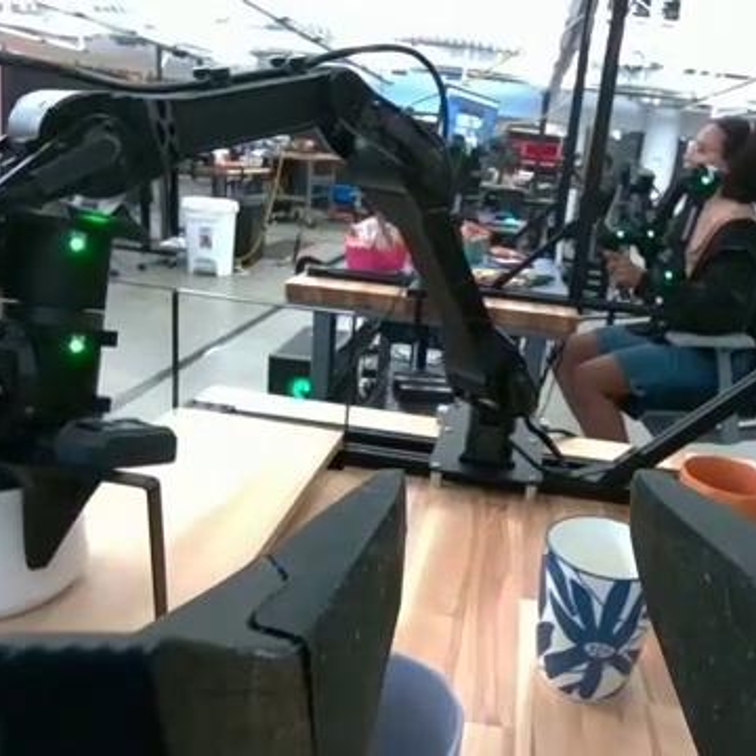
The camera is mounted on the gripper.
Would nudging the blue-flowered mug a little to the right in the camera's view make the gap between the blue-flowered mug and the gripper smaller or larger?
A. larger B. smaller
A.
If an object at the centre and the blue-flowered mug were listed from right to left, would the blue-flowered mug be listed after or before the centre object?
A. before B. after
A.
